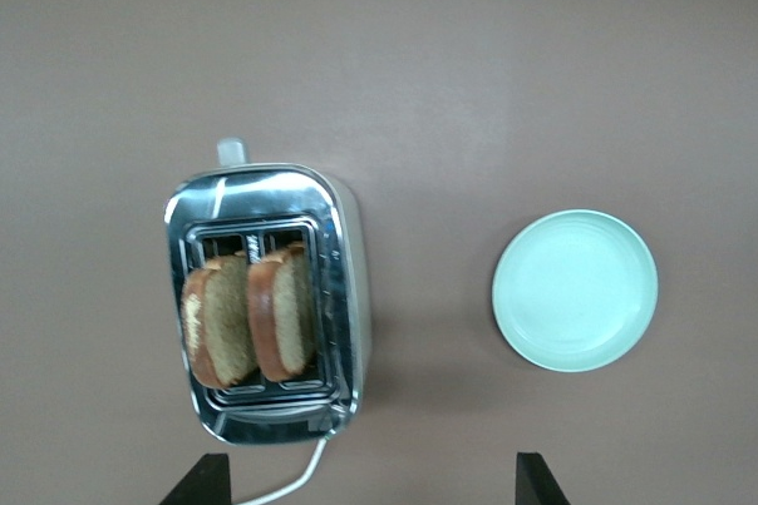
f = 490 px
How much do the fingers need to go left or right to get in line with the toaster near (249, 208)? In cm, please. -> left by 12.0 cm
What is the remaining forward travel for the fingers to reach the bread slice near (218, 342)? In cm, please. -> about 22.7 cm
Sideways move to line up with the bread slice near (218, 342), please. In cm, please. -> left by 14.1 cm
find the forward offset of the toaster near (249, 208) from the fingertips along the approach axis
In cm, please. -> about 24.8 cm
